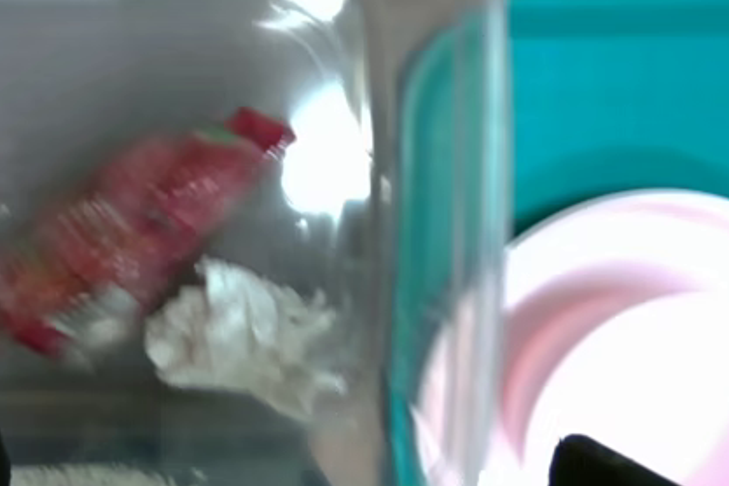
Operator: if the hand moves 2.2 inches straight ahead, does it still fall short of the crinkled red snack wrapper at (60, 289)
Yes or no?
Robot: Yes
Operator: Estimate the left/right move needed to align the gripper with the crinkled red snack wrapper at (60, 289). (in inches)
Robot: left: 3.4
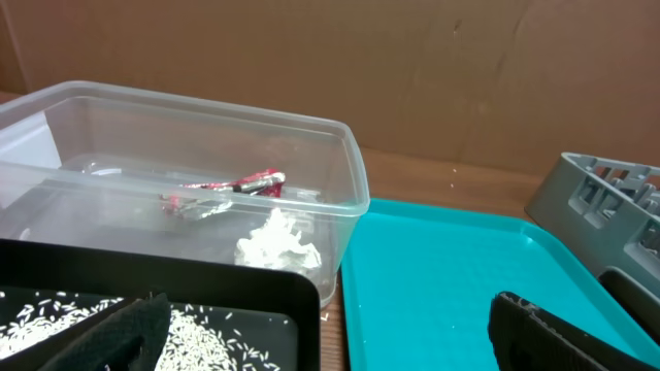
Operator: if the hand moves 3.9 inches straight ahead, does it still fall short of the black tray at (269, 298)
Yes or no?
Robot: Yes
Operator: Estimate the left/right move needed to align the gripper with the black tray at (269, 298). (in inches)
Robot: left: 2.0
